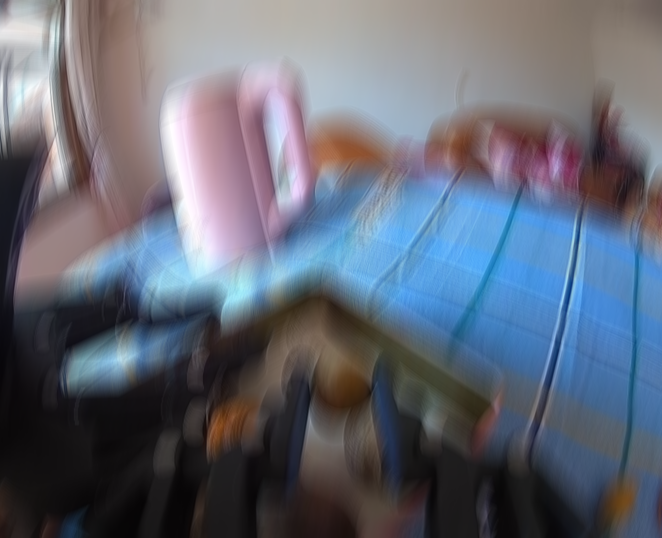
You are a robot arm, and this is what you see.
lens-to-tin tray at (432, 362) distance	0.144 metres
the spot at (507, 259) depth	0.241 metres
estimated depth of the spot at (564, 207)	0.253 metres
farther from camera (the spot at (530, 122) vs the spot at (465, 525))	The spot at (530, 122)
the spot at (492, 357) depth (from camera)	0.176 metres
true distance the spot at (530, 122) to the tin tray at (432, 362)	3.388 metres
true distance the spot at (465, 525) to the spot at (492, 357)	0.164 metres
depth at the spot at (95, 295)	0.123 metres
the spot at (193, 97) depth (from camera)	0.247 metres
